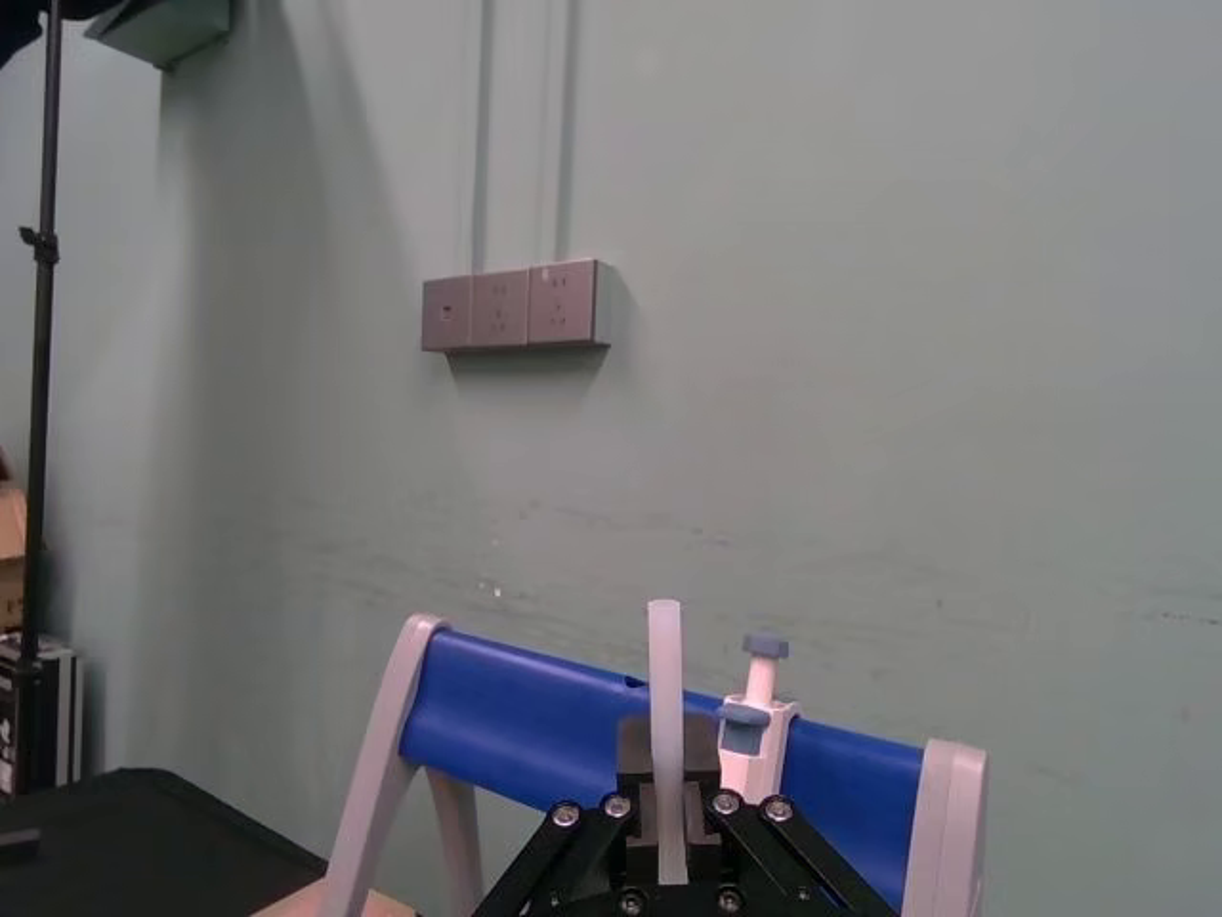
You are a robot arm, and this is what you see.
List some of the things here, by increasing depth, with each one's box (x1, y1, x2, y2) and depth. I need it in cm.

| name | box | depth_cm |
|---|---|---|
| wall power socket | [422, 260, 609, 353] | 81.6 |
| black tripod stand | [13, 0, 63, 795] | 95.9 |
| cardboard box | [0, 485, 27, 630] | 151.2 |

